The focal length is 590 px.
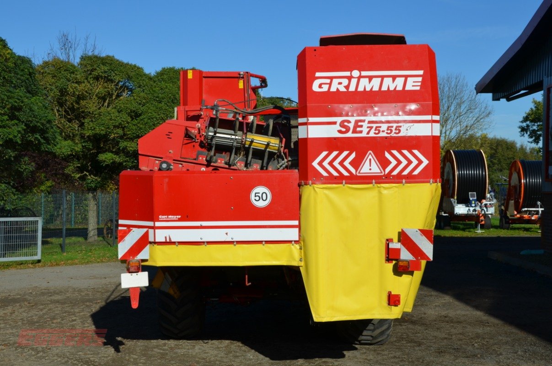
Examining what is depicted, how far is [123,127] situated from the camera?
2339 centimetres

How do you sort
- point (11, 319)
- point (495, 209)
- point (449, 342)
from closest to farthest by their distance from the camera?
point (449, 342), point (11, 319), point (495, 209)

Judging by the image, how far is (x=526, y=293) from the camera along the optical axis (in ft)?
33.6

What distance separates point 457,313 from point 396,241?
11.7ft

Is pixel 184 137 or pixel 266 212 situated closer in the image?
pixel 266 212

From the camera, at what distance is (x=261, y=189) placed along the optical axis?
5.86 meters

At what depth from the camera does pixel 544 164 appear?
45.7 ft

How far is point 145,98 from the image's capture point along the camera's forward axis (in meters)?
23.2

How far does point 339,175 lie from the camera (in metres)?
5.78

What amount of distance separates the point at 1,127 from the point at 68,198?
304cm

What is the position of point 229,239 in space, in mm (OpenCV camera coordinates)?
(-461, 554, 5879)

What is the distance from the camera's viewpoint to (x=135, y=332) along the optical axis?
7.65m

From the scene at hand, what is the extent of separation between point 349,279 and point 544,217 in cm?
1009

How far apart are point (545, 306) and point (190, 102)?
251 inches

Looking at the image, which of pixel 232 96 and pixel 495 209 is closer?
pixel 232 96

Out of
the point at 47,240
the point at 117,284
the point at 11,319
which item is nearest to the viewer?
the point at 11,319

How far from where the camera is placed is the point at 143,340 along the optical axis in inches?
284

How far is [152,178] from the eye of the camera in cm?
586

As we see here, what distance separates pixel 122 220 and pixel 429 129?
3218 mm

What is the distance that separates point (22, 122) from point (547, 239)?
14171mm

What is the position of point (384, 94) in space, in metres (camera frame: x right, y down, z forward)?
(1.06, -0.86, 5.79)

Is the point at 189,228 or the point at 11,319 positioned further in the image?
the point at 11,319

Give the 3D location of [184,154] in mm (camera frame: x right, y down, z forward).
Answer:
(-1242, -380, 8039)
